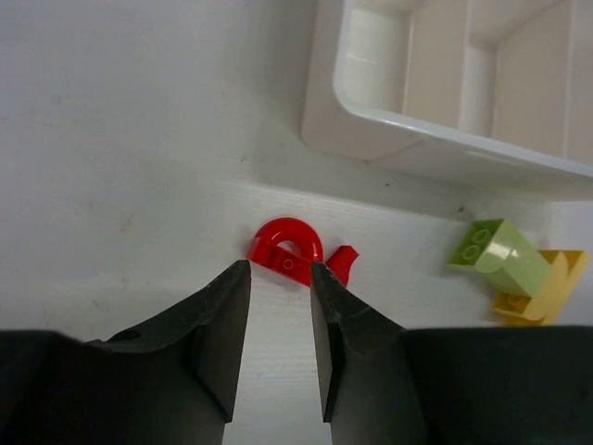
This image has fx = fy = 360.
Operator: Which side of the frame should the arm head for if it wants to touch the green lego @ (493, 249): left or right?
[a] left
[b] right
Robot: b
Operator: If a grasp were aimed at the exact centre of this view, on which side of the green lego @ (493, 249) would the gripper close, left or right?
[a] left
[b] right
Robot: a
